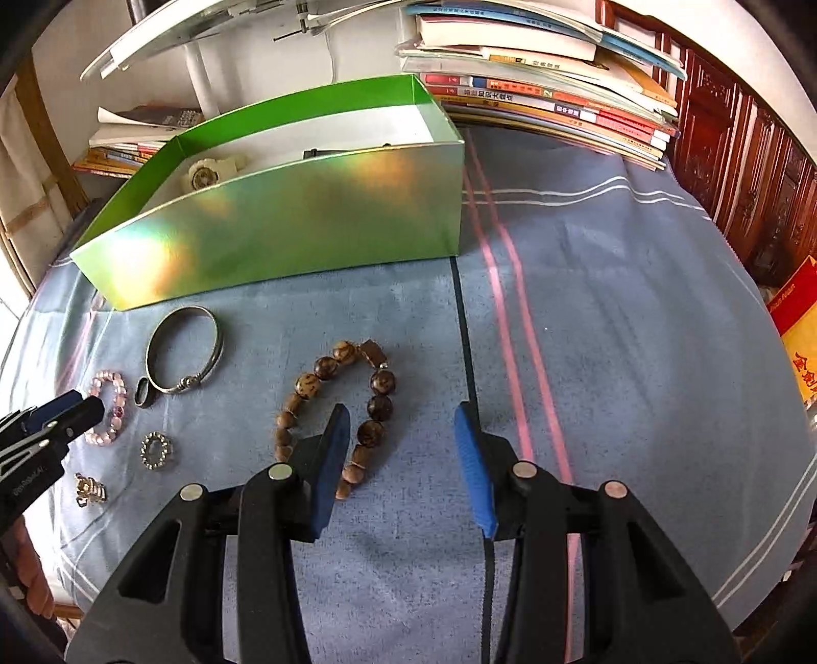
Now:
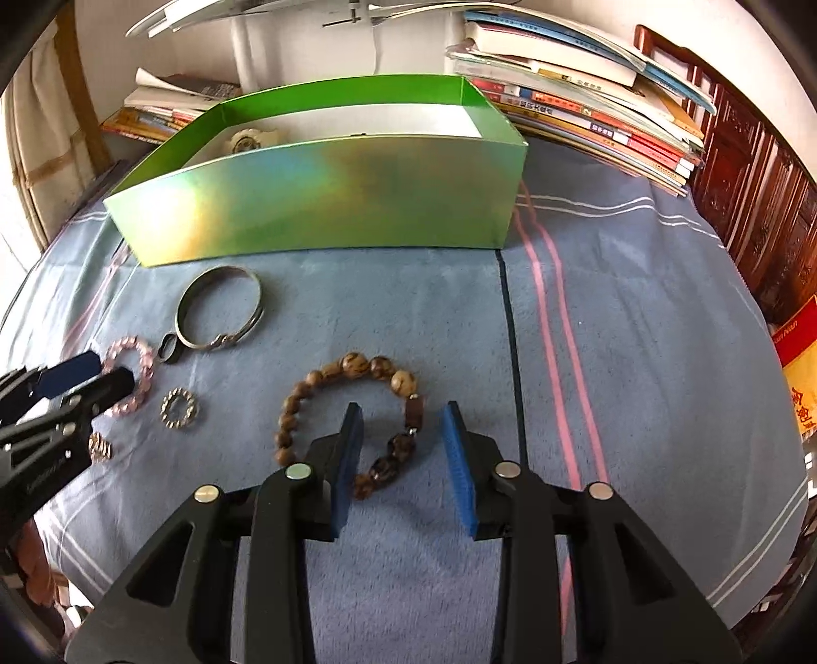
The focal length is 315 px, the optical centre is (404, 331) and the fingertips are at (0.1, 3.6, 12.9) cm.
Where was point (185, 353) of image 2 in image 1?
[157, 397]
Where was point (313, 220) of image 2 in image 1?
[267, 249]
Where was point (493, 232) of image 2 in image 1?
[444, 239]
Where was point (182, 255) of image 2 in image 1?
[151, 297]
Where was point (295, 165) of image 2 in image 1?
[248, 195]
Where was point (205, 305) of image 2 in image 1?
[171, 348]
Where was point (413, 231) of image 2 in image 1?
[363, 249]
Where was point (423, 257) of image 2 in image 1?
[373, 276]
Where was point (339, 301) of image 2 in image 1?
[291, 333]
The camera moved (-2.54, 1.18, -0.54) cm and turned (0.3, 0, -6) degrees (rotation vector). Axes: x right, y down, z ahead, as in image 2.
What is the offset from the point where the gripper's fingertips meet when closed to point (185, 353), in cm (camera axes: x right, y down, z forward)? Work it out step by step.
Match in image 1: (157, 397)
Lens distortion: too large to triangulate
Estimated depth ≈ 14.8 cm
Right of the camera ≈ -12.5 cm
Down from the camera ≈ 1.2 cm
Offset = (right, down, depth) − fingertips = (-12.5, 1.2, 14.8) − (0.1, 3.6, 12.9) = (-12.6, -2.4, 1.9) cm
If I closed now, would that point be between the fingertips? no
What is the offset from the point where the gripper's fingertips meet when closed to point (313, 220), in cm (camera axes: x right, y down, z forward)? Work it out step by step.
Match in image 1: (267, 249)
Lens distortion: too large to triangulate
Estimated depth ≈ 16.8 cm
Right of the camera ≈ -5.2 cm
Down from the camera ≈ -6.4 cm
Offset = (right, down, depth) − fingertips = (-5.2, -6.4, 16.8) − (0.1, 3.6, 12.9) = (-5.3, -10.0, 3.9) cm
If I closed now, would that point be between the fingertips? no
